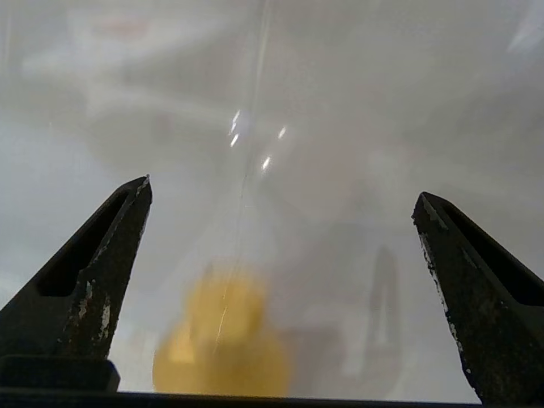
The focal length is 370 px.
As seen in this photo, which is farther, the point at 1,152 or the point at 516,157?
the point at 1,152

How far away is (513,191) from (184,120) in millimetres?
164

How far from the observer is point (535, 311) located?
0.074 meters

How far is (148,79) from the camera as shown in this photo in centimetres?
18.8

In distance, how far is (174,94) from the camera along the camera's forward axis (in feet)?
0.623

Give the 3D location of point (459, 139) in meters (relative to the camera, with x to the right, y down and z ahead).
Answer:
(0.083, -0.028, 0.169)

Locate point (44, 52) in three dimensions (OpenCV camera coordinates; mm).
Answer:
(-123, -82, 192)

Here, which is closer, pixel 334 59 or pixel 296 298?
pixel 334 59

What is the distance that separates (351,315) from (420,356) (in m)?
0.058

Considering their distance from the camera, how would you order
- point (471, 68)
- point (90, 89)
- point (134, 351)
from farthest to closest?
point (134, 351) → point (90, 89) → point (471, 68)

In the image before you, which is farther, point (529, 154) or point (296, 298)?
point (296, 298)

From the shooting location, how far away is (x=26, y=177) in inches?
9.83

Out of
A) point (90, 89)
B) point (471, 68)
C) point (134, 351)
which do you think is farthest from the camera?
point (134, 351)

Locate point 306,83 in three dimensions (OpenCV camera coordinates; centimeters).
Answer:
(1.6, -5.5, 17.2)

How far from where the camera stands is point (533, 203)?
175 mm

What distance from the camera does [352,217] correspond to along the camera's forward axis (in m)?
0.211

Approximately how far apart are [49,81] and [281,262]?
17.7 centimetres

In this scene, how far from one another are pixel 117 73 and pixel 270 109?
0.276ft

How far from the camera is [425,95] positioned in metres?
0.162

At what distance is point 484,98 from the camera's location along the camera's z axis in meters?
0.156

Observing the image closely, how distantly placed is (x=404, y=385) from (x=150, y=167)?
0.248m

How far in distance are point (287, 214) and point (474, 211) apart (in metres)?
0.097

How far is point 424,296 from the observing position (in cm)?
22.9
